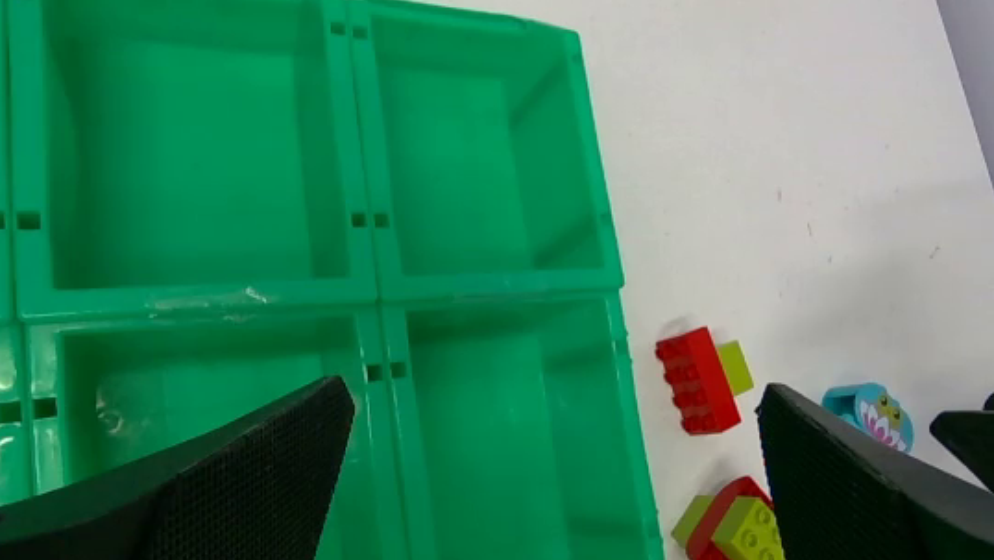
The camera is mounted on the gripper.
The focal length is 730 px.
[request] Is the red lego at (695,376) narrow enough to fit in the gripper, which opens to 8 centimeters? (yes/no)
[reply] yes
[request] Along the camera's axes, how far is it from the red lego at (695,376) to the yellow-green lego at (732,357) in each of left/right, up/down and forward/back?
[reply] right by 2.5 centimeters, up by 1.0 centimeters, forward by 1.3 centimeters
